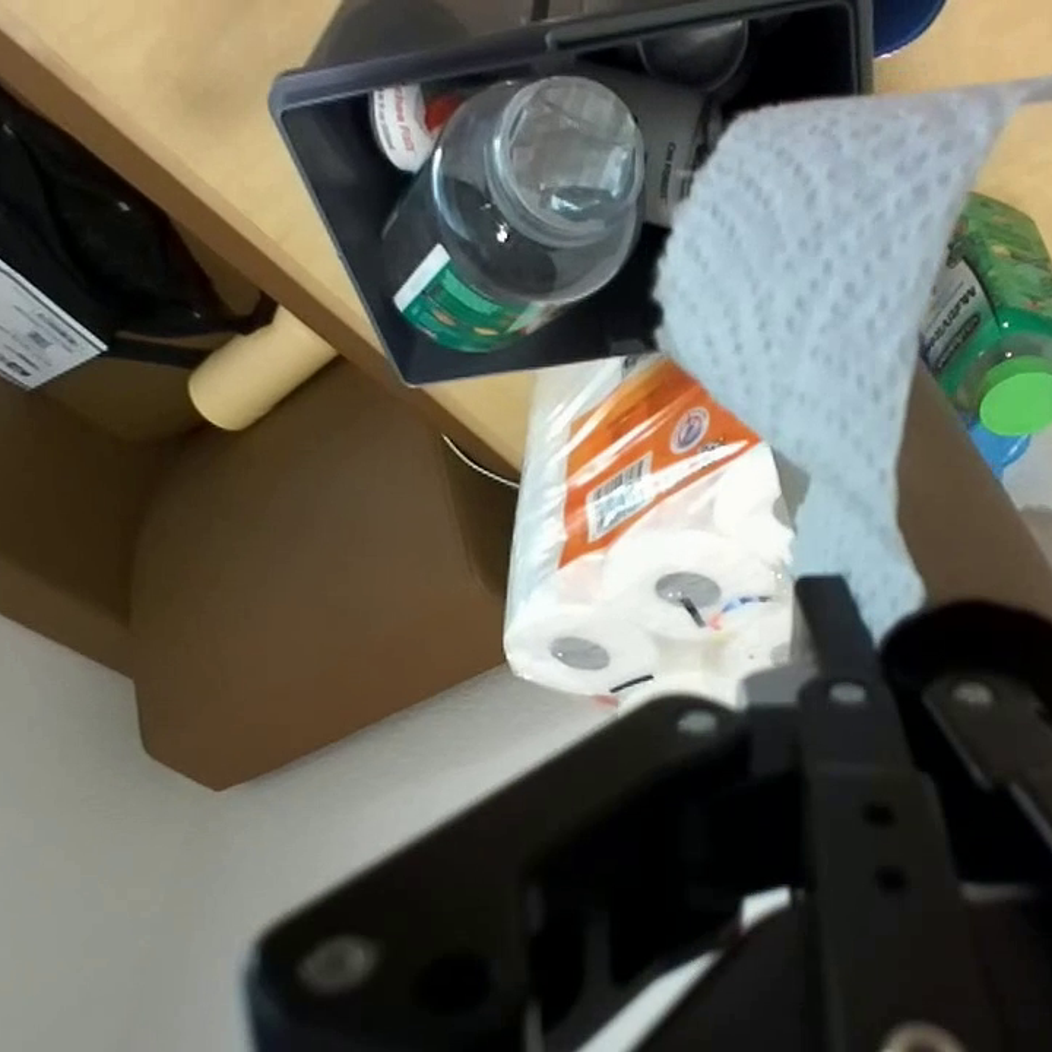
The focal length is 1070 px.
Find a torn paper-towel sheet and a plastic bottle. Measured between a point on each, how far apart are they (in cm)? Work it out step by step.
Torn paper-towel sheet: pixel (813, 221), depth: about 17.1 cm
Plastic bottle: pixel (507, 235), depth: about 38.1 cm
Offset across the image: about 9.4 cm
Depth offset = 38.1 - 17.1 = 21.0 cm
Total distance = sqrt(offset across the image^2 + depth offset^2) = sqrt(9.4^2 + 21.0^2) = 23.0 cm
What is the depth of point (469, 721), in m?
1.17
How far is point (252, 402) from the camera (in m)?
1.31
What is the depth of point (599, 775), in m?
0.11
